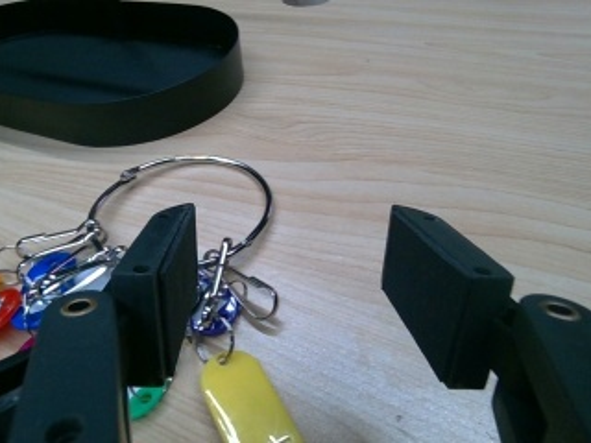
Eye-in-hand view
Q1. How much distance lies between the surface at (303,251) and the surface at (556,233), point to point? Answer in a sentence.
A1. The Euclidean distance from the surface at (303,251) to the surface at (556,233) measures 10.8 centimeters.

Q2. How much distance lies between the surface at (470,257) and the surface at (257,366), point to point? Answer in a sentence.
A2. The Euclidean distance from the surface at (470,257) to the surface at (257,366) measures 8.2 centimeters.

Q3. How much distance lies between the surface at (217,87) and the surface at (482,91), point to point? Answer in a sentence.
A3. The Euclidean distance from the surface at (217,87) to the surface at (482,91) measures 16.9 centimeters.

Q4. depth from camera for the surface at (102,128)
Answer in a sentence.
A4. The camera sees the surface at (102,128) at a depth of 22.7 centimeters.

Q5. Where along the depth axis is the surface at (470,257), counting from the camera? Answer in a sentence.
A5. The depth of the surface at (470,257) is 8.0 centimeters.

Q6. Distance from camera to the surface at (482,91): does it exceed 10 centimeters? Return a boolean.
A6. true

